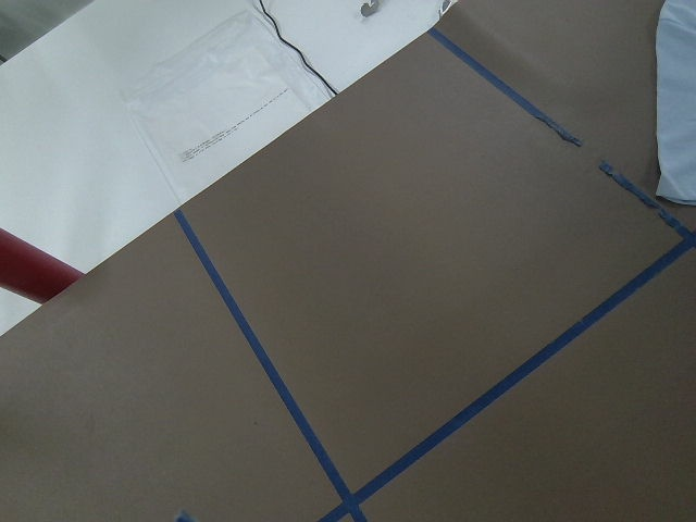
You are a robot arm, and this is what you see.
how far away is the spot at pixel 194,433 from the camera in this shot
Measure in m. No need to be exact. 0.52
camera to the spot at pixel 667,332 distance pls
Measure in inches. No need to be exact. 18
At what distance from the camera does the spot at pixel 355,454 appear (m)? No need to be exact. 0.47
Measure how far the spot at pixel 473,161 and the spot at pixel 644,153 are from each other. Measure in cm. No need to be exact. 17
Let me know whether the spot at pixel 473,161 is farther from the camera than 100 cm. no
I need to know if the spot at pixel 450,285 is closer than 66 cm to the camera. yes
